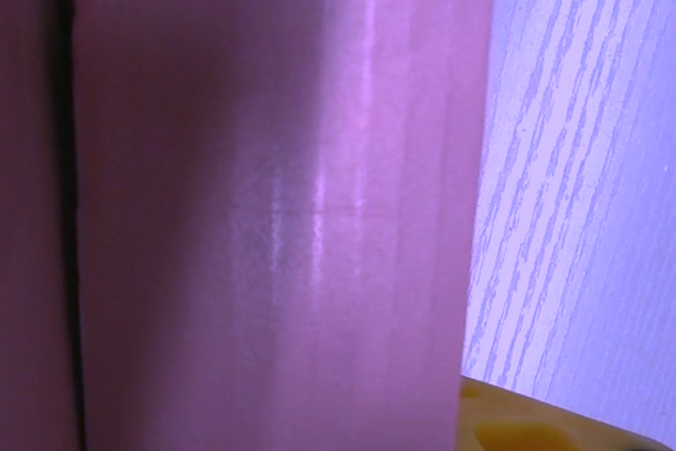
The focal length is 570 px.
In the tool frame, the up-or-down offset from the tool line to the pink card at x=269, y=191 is 4.7 cm up.
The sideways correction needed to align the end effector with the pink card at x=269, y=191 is 0.1 cm to the left.
